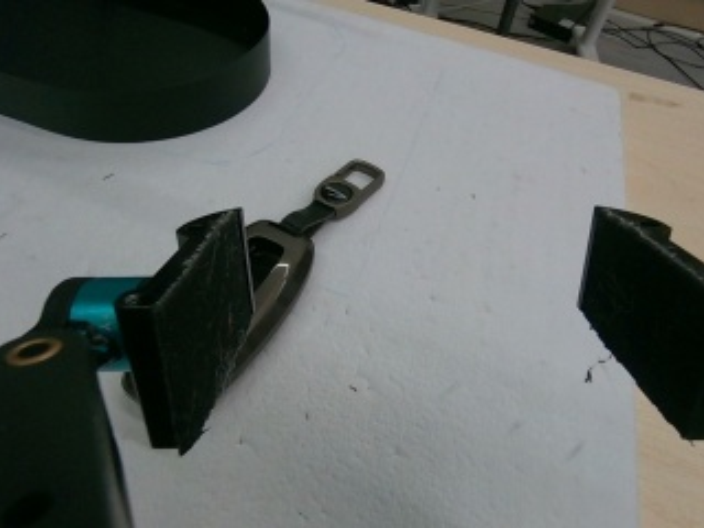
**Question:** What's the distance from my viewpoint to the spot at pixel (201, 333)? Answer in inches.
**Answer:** 3.4 in

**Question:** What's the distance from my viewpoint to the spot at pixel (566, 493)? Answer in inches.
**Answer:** 6.3 in

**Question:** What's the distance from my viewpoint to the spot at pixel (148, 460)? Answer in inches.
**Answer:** 6.2 in

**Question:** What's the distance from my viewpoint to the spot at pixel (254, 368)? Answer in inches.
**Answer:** 7.1 in

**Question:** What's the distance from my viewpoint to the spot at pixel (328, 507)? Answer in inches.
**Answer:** 6.0 in

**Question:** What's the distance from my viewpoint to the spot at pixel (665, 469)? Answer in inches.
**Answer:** 6.6 in

